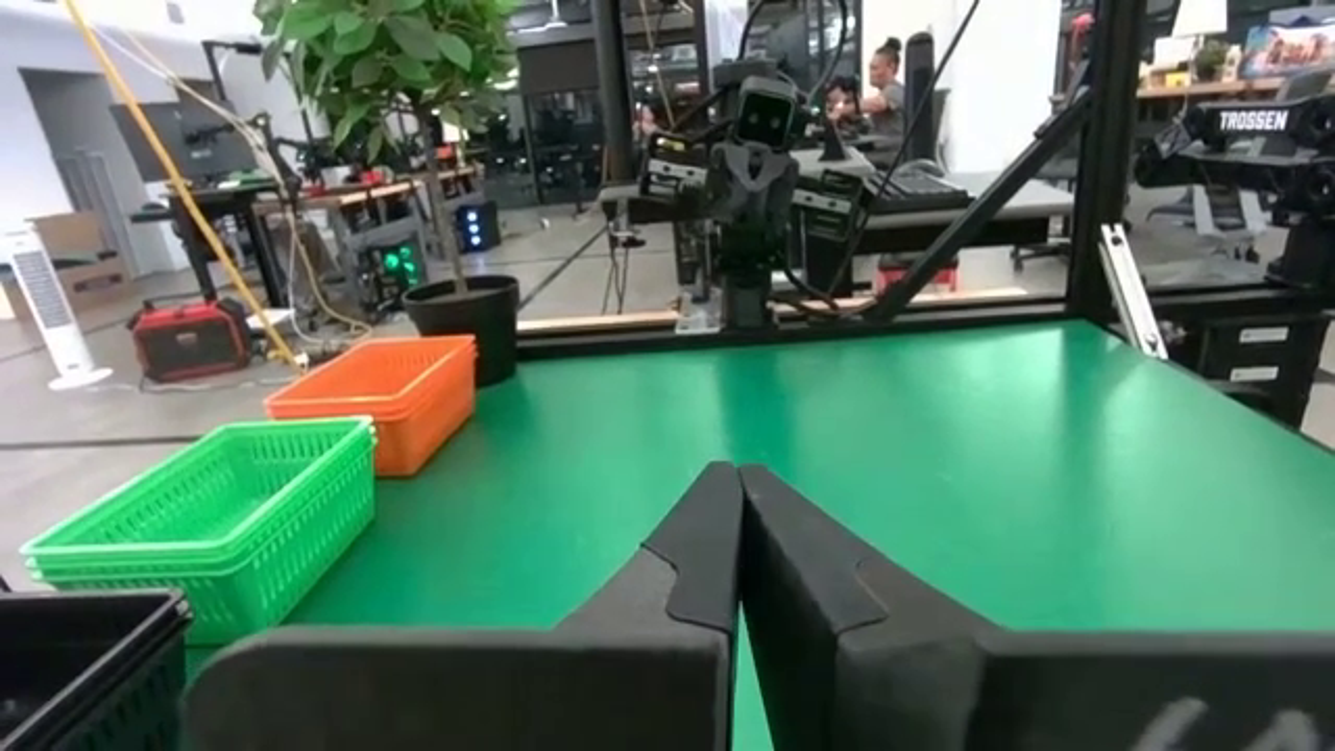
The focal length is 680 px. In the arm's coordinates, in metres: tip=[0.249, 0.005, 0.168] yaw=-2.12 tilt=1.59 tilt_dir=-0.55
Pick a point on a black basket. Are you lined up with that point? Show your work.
Black basket: at (71, 687)
Where the gripper would land, going straight down: below the image
Offset right in the image ≈ -0.244 m
Offset up in the image ≈ 0.097 m
Image right, in the arm's axes = (cos(yaw), sin(yaw)) = (cos(-2.12), sin(-2.12)) = (-0.522, -0.853)
Image up, in the arm's axes = (-sin(yaw), cos(yaw)) = (0.853, -0.522)
Move = offset right × image right + offset up × image up = -0.244 × (-0.522, -0.853) + 0.097 × (0.853, -0.522) = (0.210, 0.157) m
New position = tip + move = (0.249, 0.005) + (0.210, 0.157) = (0.459, 0.162) m
Distance to move = √(0.210² + 0.157²) = 0.262 m
Lined up (within 0.02 m)? 0.262 ≥ 0.02, so no
